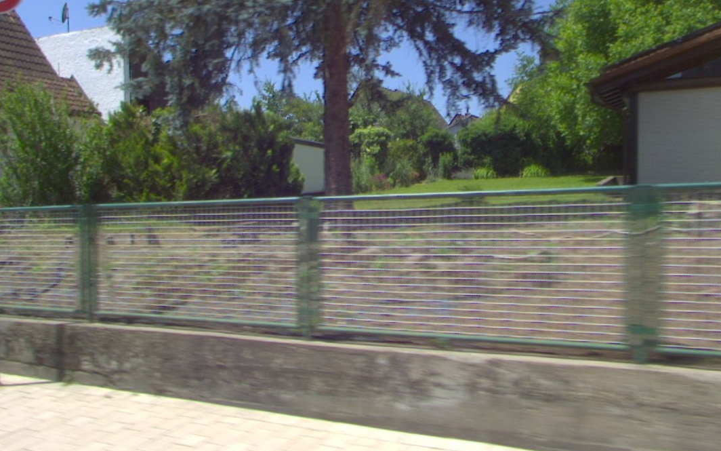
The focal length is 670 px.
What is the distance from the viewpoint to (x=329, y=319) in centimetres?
482

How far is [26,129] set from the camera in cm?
1263

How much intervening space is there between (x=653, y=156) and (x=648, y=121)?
750 mm

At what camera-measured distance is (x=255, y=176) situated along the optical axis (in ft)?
50.1

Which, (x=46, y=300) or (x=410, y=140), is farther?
(x=410, y=140)

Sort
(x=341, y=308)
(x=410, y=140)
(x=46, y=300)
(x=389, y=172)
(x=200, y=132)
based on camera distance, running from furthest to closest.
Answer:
(x=410, y=140) > (x=389, y=172) > (x=200, y=132) > (x=46, y=300) > (x=341, y=308)

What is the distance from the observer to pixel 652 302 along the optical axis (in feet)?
13.1

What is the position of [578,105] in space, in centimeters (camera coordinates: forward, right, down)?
(2640, 850, -453)

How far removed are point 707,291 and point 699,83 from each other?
11.9 m

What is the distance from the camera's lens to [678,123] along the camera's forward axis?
14.7 meters

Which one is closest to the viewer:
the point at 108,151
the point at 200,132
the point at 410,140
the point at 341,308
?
the point at 341,308

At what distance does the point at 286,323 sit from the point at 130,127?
1128cm

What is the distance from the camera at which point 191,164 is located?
1430 centimetres

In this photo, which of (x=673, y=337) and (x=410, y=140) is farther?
(x=410, y=140)

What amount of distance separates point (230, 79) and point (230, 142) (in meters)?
2.01

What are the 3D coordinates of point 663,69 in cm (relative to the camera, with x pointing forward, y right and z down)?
(1437, 641, -318)

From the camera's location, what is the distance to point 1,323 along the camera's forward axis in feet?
18.4

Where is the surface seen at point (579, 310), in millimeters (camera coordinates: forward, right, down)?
(3749, 1209, 456)

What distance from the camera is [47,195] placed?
13.5m

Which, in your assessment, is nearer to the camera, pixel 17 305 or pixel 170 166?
pixel 17 305

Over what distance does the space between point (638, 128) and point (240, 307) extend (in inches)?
485

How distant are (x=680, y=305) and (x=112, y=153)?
12168 millimetres

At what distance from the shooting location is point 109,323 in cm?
519
